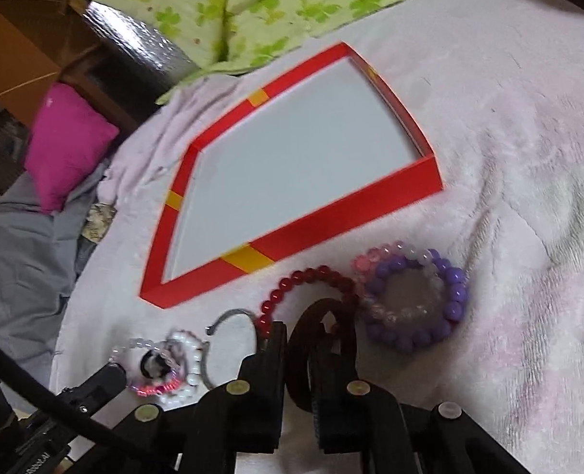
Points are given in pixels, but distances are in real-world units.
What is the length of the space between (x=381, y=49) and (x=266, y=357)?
38.8 cm

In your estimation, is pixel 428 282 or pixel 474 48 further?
pixel 474 48

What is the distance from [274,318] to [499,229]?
0.469 feet

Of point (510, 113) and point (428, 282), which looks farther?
point (510, 113)

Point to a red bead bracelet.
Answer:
(313, 280)

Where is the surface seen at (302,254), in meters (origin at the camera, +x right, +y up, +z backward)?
(0.007, -0.012, -0.199)

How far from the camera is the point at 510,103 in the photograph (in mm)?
167

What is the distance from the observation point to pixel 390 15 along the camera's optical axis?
397mm

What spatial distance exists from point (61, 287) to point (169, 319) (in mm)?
628

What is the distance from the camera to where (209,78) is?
608 mm

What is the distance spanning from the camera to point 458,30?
25.9 centimetres

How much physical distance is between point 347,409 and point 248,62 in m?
0.73

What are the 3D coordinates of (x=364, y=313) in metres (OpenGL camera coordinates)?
(0.038, -0.040, -0.149)

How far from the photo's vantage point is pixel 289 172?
25.6 cm

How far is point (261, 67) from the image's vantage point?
58.9 centimetres

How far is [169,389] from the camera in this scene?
20.2 centimetres

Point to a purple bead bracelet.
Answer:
[447,299]

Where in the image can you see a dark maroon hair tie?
[322,318]

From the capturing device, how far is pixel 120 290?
1.188ft
